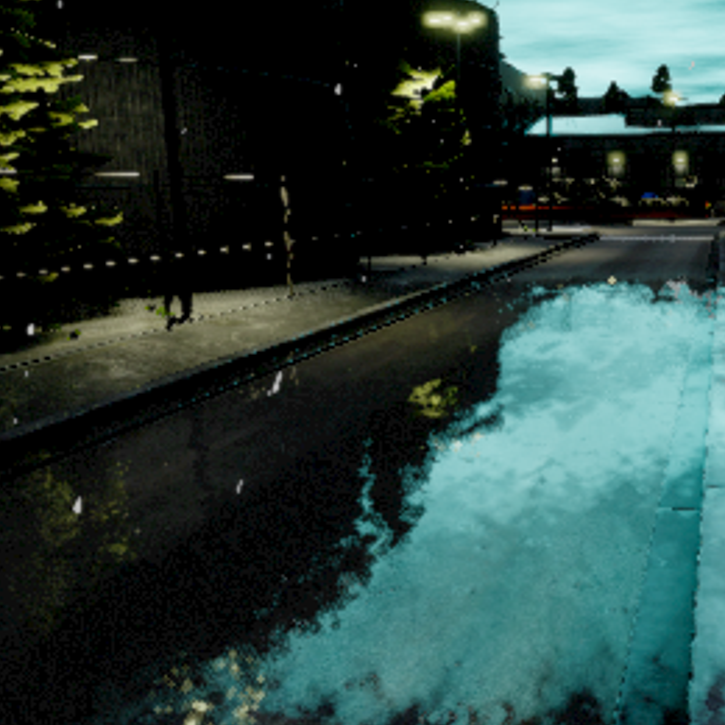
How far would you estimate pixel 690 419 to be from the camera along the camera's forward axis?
10.4 meters

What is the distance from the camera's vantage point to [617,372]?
13662 mm

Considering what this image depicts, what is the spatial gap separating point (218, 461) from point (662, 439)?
4.97 m

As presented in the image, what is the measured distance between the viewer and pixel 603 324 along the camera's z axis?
1850 centimetres

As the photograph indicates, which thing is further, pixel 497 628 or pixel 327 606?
pixel 327 606

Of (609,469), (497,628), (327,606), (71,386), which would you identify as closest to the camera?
(497,628)

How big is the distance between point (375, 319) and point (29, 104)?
866cm

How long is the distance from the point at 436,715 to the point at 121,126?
2209cm

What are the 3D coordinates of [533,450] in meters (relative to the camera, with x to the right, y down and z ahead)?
(1.96, 1.00, 9.79)

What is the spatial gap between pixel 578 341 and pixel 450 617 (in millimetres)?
11305

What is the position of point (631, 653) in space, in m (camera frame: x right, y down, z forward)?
(1.66, 1.79, 5.22)

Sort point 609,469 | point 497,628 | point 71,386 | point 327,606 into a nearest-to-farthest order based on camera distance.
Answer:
point 497,628
point 327,606
point 609,469
point 71,386

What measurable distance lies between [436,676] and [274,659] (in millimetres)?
1054

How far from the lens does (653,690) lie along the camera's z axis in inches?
190

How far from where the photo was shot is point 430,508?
322 inches

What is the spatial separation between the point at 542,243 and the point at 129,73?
26.9 m

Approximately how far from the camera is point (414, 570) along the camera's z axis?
6894 mm

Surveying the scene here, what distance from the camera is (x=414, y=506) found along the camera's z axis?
8.30 metres

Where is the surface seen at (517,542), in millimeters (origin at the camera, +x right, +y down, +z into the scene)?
(1316, 1498, 7258)

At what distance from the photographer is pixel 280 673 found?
5.58 metres

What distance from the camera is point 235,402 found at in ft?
42.4

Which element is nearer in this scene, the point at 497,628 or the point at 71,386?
the point at 497,628

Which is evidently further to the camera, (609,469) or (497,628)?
(609,469)
